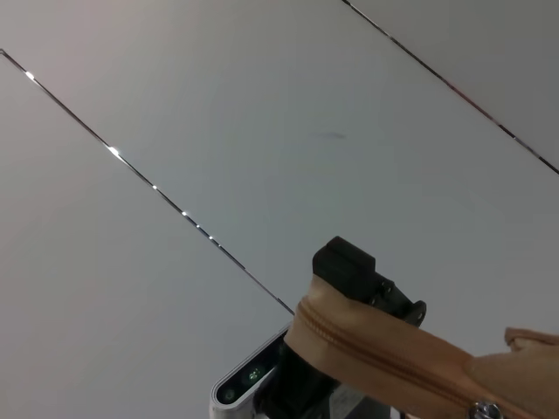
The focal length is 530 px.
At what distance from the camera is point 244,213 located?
0.77 metres

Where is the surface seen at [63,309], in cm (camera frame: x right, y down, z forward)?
(-31.0, 13.8, 74.6)

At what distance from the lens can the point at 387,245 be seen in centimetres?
76.0

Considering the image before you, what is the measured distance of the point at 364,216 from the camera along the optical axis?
767mm

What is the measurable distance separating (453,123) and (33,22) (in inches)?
25.80

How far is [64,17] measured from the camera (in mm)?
819

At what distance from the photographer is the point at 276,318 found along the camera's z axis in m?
0.74

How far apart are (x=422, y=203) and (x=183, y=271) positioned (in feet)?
1.17

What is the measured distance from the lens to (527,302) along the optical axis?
0.74m

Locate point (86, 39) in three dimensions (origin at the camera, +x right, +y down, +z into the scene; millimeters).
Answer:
(-302, -261, 813)

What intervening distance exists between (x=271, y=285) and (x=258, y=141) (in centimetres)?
21.2

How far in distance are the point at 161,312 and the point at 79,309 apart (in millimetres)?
114

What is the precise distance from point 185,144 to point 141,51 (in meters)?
0.16

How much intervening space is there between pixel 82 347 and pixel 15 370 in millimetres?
95

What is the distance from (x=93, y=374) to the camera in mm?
733

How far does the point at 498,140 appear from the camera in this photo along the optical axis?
2.562 feet

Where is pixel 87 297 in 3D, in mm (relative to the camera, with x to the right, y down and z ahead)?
(-278, 122, 749)

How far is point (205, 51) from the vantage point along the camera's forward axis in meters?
0.81
